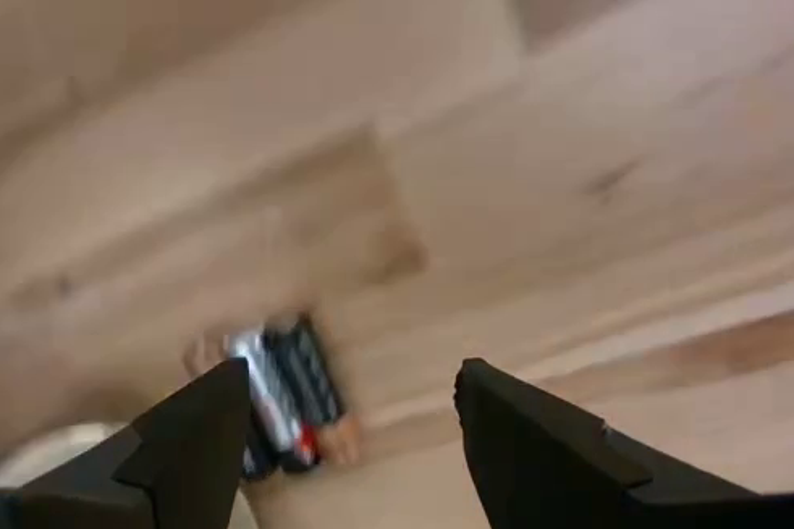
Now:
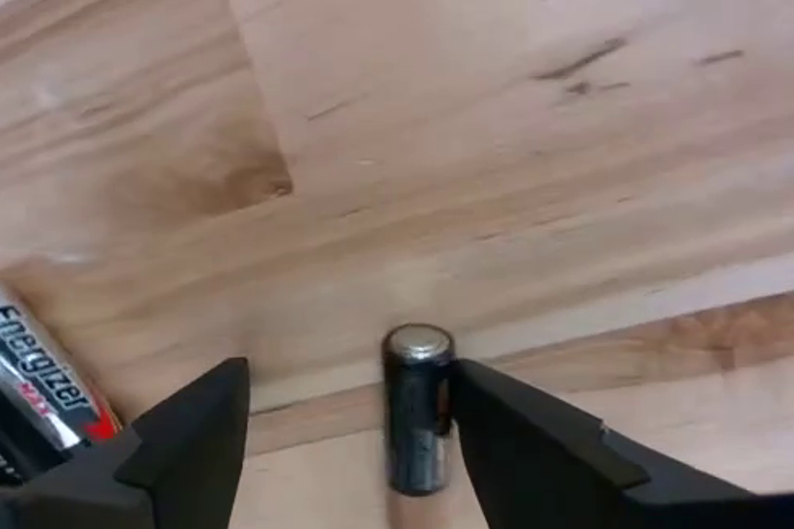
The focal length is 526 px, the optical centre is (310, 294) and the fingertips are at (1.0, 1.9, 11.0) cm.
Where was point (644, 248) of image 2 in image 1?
[669, 290]
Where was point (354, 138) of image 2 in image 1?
[466, 235]
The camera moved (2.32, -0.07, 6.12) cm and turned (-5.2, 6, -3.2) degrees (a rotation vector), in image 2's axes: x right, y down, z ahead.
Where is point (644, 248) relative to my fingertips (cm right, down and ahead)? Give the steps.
Same point in image 1: (669, 290)
Lens distortion: small
Without the rotation = (669, 290) rotated by (5.2, -6, 3.2) degrees = (595, 261)
Shift in x = 595 − 644 = -49 px
Pixels from centre = 595 − 310 = 285 px
Depth = (focal length × move right − pixels from centre × move ahead) ÷ shift = (526 × 2.32 − 285 × 6.12) ÷ (-49) = (1220.32 − 1744.2) ÷ (-49) = -523.88 ÷ (-49) = 10.7 cm
Right of the camera = (x − centre x) × depth ÷ focal length = (644 − 310) × 10.7 ÷ 526 = 6.8 cm
Down from the camera = (y − centre y) × depth ÷ focal length = (248 − 294) × 10.7 ÷ 526 = -0.9 cm
From the fingertips = (right, down, depth) − fingertips = (6.8, -0.9, 10.7) − (1.0, 1.9, 11.0) = (5.8, -2.8, -0.3) cm
Between the fingers? no
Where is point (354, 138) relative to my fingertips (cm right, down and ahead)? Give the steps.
Same point in image 1: (466, 235)
Lens distortion: small
Without the rotation = (466, 235) rotated by (5.2, -6, 3.2) degrees = (414, 195)
Shift in x = 414 − 354 = 60 px
Pixels from centre = 414 − 310 = 104 px
Depth = (focal length × move right − pixels from centre × move ahead) ÷ shift = (526 × 2.32 − 104 × 6.12) ÷ 60 = (1220.32 − 636.48) ÷ 60 = 583.84 ÷ 60 = 9.7 cm
Right of the camera = (x − centre x) × depth ÷ focal length = (354 − 310) × 9.7 ÷ 526 = 0.8 cm
Down from the camera = (y − centre y) × depth ÷ focal length = (138 − 294) × 9.7 ÷ 526 = -2.9 cm
From the fingertips = (right, down, depth) − fingertips = (0.8, -2.9, 9.7) − (1.0, 1.9, 11.0) = (-0.2, -4.8, -1.3) cm
Between the fingers? no
